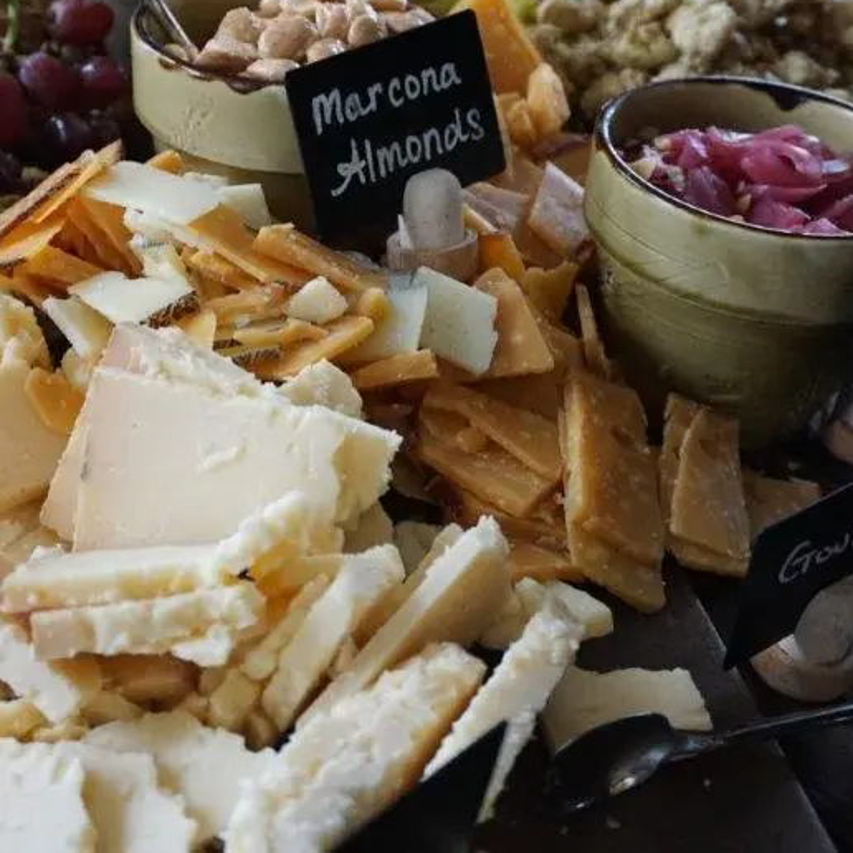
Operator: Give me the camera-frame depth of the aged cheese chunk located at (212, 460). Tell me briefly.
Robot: About 18.3 in.
